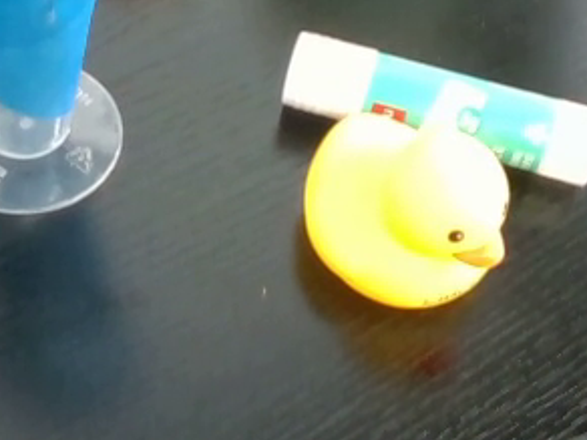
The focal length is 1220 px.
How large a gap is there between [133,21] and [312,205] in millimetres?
91

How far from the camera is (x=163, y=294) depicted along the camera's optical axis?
12.03 inches

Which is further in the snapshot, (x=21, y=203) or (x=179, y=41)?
(x=179, y=41)

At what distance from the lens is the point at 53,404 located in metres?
0.284

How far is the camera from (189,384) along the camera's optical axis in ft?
0.956

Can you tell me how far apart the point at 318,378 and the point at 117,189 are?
75 mm

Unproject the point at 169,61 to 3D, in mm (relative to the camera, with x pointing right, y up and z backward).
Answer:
(-36, 46, -353)

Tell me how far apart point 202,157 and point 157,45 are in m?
0.044

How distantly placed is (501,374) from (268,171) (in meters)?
0.082

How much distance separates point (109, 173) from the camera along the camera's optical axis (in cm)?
32.6

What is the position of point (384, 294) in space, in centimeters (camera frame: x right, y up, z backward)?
(2.3, -1.8, -30.6)

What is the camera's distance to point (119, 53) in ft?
1.157

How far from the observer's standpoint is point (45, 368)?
28.9 centimetres

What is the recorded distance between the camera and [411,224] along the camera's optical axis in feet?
0.957

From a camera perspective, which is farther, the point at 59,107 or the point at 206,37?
the point at 206,37

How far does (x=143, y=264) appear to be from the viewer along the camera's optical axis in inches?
12.21

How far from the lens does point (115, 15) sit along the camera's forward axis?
1.185 feet

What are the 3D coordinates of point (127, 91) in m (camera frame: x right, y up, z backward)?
(-0.047, 0.037, -0.344)

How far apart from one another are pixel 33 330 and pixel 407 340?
0.092 metres

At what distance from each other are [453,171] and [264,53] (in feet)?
0.304

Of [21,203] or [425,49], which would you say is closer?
[21,203]
